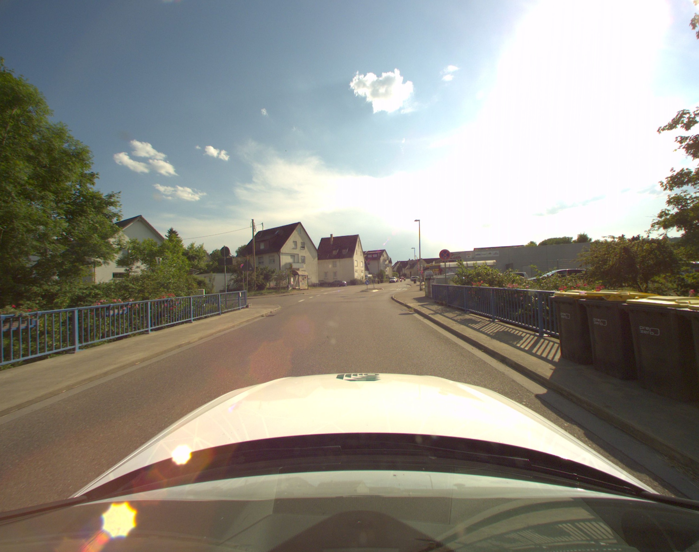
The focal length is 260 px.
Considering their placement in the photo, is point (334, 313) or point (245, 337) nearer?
point (245, 337)

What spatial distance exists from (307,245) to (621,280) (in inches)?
1759

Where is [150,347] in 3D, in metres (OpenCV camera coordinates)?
(-4.85, 1.71, 6.21)

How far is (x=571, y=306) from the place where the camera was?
4070mm

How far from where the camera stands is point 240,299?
47.0 feet

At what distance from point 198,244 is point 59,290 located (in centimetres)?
3676

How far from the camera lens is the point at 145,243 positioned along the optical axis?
26867mm

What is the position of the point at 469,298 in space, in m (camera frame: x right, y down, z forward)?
(4.25, 0.88, 9.67)

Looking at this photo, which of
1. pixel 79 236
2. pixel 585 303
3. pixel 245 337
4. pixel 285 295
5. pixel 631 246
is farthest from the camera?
pixel 285 295

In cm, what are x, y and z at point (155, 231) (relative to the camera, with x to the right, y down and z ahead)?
(-2528, -533, 3330)

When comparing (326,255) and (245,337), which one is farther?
(326,255)

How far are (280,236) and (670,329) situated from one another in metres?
48.8

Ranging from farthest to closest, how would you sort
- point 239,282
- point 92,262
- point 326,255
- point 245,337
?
point 326,255 → point 239,282 → point 92,262 → point 245,337

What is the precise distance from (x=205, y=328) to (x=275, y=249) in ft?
125

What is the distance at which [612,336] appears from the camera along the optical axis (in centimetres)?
347

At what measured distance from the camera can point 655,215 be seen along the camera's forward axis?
9510 millimetres

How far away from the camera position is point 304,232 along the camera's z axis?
49628mm

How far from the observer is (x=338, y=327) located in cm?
782

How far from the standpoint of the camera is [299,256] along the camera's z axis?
48.3 metres

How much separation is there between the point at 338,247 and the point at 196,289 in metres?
50.9

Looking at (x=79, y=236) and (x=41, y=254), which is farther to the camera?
(x=79, y=236)

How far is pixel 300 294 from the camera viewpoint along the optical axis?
2846 cm

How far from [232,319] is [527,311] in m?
10.0
